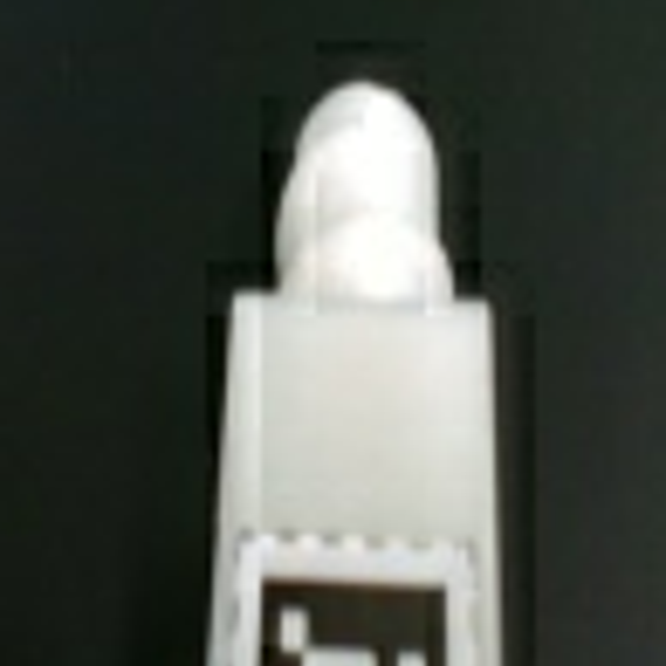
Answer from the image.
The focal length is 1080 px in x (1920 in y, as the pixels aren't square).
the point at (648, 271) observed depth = 16.8 cm.
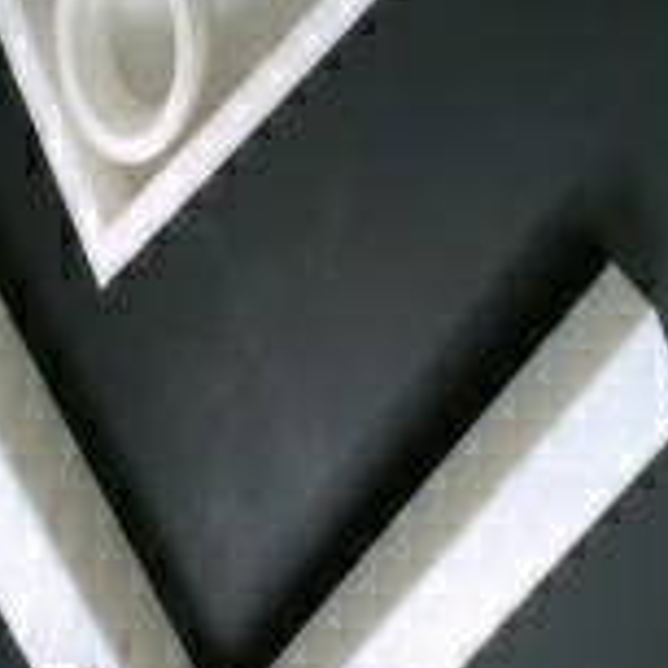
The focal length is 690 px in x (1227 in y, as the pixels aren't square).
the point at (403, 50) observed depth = 19.5 cm.
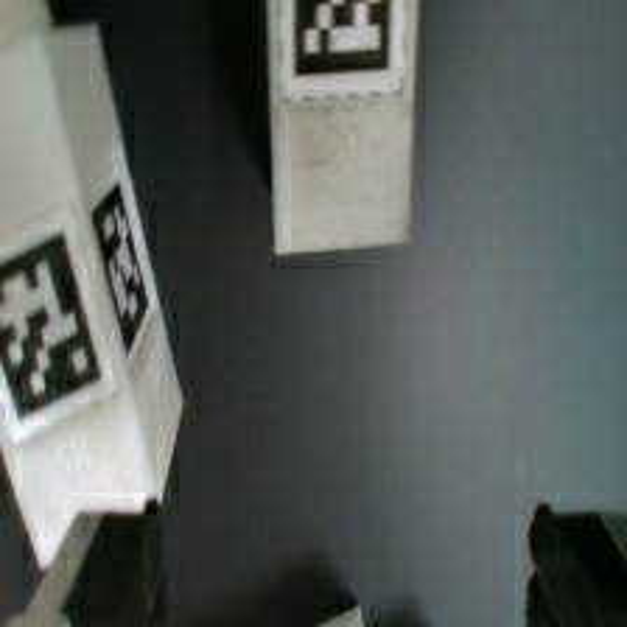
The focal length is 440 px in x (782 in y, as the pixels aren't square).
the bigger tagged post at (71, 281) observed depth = 9.4 cm.
